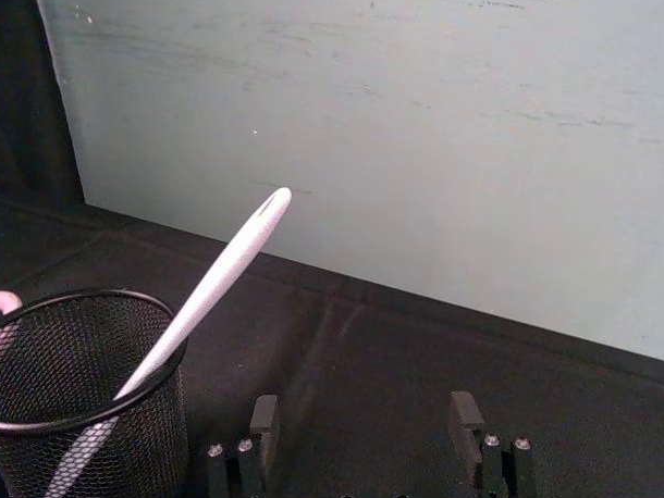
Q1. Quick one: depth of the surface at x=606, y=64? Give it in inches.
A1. Roughly 21.4 inches from the viewpoint.

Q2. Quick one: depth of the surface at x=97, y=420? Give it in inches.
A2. Roughly 6.1 inches from the viewpoint.

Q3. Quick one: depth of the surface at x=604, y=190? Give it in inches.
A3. Roughly 24.2 inches from the viewpoint.

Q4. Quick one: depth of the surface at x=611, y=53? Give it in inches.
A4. Roughly 21.2 inches from the viewpoint.

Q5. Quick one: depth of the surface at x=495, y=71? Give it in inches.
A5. Roughly 23.1 inches from the viewpoint.

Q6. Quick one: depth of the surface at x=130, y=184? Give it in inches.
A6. Roughly 35.0 inches from the viewpoint.

